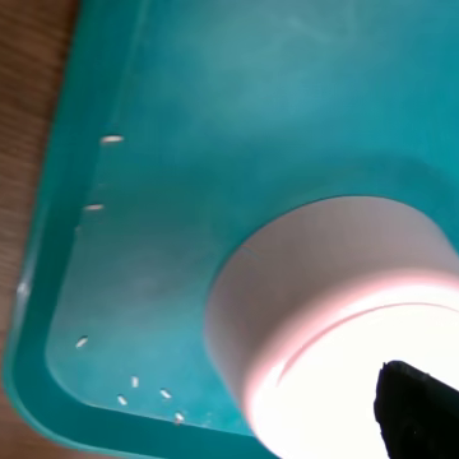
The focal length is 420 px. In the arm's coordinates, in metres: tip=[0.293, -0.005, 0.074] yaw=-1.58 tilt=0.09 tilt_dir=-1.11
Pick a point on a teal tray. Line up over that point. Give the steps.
Teal tray: pixel (283, 103)
Spot straight below the gripper: (163, 233)
Offset right in the picture ~ 0.044 m
Offset up in the picture ~ 0.051 m
Picture right, in the arm's axes = (cos(yaw), sin(yaw)) = (cos(-1.58), sin(-1.58)) = (-0.009, -1.000)
Picture up, in the arm's axes = (-sin(yaw), cos(yaw)) = (1.000, -0.009)
Move = offset right * picture right + offset up * picture up = 0.044 * (-0.009, -1.000) + 0.051 * (1.000, -0.009) = (0.051, -0.044) m
New position = tip + move = (0.293, -0.005) + (0.051, -0.044) = (0.344, -0.049) m
Distance to move = sqrt(0.051**2 + (-0.044)**2) = 0.067 m
Lined up before moving (within 0.02 m)? 0.067 >= 0.02, so no
